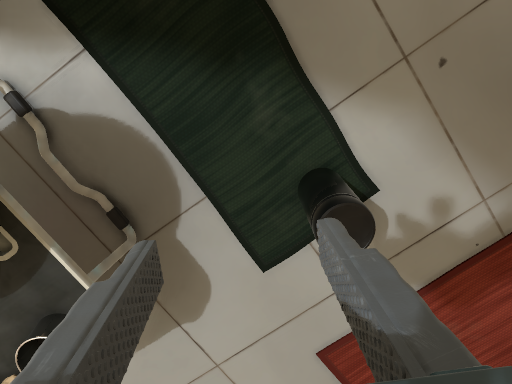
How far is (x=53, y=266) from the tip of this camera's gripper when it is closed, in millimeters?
329

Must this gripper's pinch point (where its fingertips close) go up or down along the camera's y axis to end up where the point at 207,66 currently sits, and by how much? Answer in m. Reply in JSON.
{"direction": "up", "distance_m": 0.227}

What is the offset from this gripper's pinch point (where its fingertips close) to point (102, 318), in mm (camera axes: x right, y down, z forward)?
(-41, 11, -75)

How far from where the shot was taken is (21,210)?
0.433 meters

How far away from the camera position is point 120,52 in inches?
24.50

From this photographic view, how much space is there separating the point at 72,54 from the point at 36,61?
5.7 cm

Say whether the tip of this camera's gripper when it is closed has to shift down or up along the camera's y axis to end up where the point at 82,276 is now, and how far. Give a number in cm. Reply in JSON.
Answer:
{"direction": "down", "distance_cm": 6.5}

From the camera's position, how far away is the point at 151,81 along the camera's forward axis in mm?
638

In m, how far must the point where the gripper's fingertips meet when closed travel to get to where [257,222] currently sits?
0.516

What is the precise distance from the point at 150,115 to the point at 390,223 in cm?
46.0

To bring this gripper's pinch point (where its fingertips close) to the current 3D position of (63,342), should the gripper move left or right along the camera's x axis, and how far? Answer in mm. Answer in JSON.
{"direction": "left", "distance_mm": 48}

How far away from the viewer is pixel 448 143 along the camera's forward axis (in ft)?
2.272

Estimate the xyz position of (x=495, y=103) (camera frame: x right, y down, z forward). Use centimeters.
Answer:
(39.9, -14.7, 67.4)

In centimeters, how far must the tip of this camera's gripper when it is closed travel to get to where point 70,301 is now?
34.2

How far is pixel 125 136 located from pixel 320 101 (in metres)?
0.324

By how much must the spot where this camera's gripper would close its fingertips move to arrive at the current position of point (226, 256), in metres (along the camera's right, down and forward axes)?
(-0.046, 0.088, 0.536)

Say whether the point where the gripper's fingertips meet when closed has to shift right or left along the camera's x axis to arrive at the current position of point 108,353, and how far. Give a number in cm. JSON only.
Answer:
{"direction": "left", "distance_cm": 3.8}

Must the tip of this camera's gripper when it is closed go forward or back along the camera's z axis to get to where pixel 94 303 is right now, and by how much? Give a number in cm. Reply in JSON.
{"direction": "back", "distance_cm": 6.6}

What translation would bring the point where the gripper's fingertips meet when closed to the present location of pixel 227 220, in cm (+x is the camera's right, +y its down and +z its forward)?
(-4.2, 2.0, 51.1)

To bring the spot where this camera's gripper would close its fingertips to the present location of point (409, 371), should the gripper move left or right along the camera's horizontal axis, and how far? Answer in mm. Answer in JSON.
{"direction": "right", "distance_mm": 43}
